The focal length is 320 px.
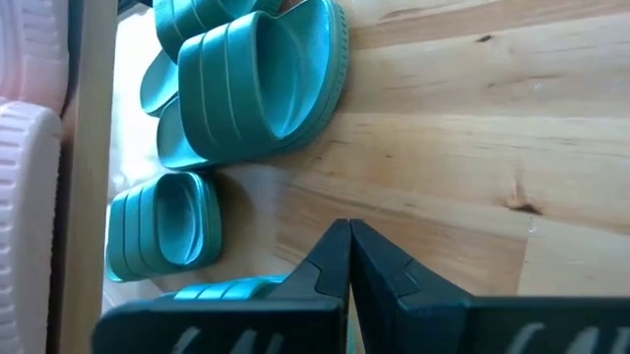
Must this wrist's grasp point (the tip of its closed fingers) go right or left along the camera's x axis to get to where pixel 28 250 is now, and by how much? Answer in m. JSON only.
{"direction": "left", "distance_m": 0.091}

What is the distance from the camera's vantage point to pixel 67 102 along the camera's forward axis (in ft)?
0.401

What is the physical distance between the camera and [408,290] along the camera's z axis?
61mm

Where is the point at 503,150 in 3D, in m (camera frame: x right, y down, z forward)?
(0.090, -0.013, 0.156)

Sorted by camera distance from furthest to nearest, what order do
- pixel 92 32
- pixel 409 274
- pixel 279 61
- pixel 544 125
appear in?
pixel 279 61, pixel 544 125, pixel 92 32, pixel 409 274

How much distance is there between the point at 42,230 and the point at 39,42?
0.062m

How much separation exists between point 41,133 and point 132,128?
0.458m

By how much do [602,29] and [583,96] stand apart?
0.095ft

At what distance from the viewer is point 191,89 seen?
24.0 cm

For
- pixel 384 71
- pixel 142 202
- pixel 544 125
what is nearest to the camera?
pixel 544 125

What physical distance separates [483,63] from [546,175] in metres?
0.065

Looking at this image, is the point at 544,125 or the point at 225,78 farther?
the point at 225,78

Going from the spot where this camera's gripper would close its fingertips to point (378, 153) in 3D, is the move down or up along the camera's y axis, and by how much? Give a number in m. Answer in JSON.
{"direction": "up", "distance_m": 0.034}

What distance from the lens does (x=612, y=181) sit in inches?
5.09

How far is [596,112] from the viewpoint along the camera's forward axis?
13.5 centimetres

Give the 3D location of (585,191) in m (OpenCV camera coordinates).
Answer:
(0.113, 0.006, 0.135)

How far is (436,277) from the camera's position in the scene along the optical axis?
0.219ft

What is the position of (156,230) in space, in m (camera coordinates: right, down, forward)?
(-0.152, 0.048, 0.293)

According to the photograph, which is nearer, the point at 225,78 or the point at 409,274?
the point at 409,274

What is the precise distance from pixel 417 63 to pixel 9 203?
0.191 meters

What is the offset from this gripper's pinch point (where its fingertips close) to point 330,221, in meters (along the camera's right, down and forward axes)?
(-0.004, 0.012, 0.114)

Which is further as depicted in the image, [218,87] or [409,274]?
[218,87]

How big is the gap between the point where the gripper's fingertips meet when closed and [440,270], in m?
0.088

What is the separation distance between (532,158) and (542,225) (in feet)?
0.102

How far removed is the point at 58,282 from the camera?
4.32 inches

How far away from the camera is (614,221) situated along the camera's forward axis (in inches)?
5.04

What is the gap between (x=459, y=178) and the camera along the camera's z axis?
0.169 metres
